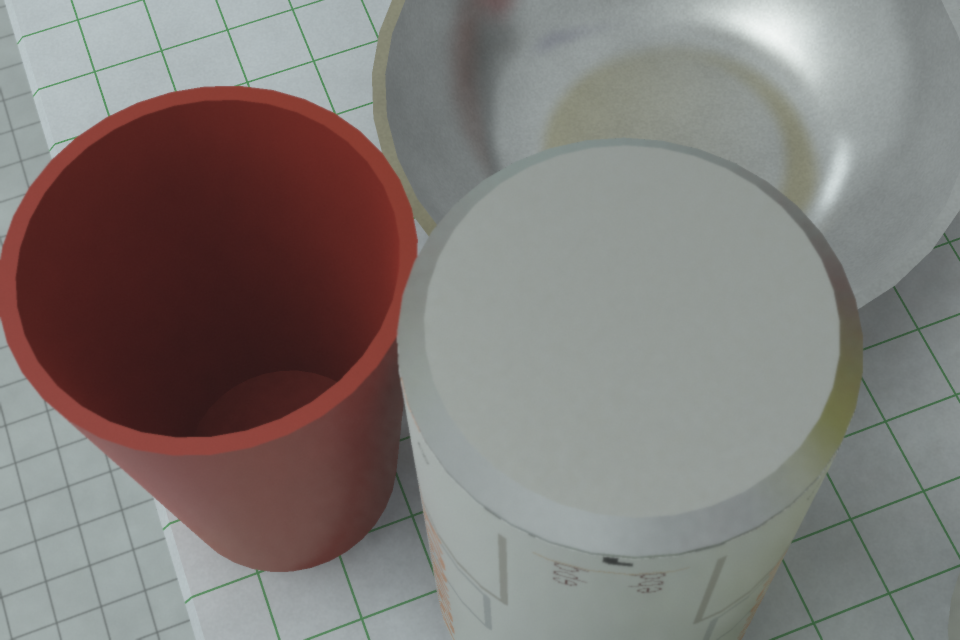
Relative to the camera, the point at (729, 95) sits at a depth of 0.37 m.
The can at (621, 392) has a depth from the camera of 0.21 m.
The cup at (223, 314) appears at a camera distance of 0.32 m.
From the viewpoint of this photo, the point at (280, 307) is 0.32 m away.
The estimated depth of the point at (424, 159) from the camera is 0.34 m.
